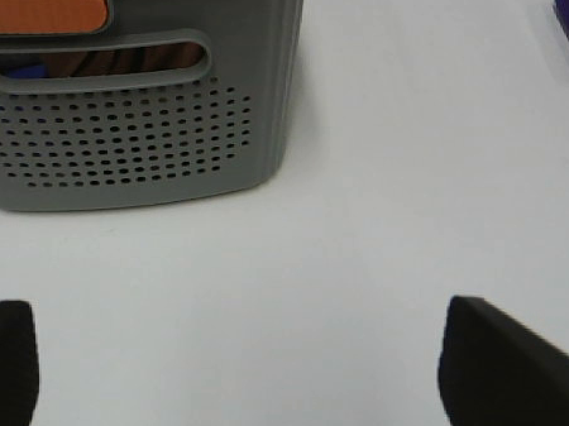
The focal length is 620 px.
Estimate how much forward motion is left before the fingertips draw even with the grey perforated basket located at (122, 94). A rough figure will do. -> Around 245 millimetres.
How far apart sideways are the gripper tips and the grey perforated basket located at (122, 94), and in what direction? A rough figure will do. -> Left 62 millimetres.
